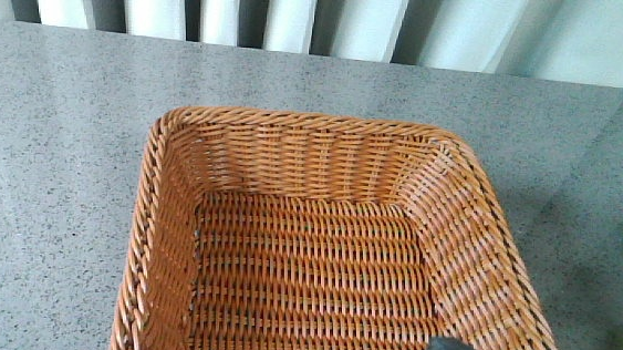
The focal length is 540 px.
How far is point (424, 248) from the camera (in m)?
0.412
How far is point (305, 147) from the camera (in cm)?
41.9
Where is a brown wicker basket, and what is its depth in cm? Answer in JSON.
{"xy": [305, 246], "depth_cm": 40.2}
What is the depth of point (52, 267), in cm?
37.7
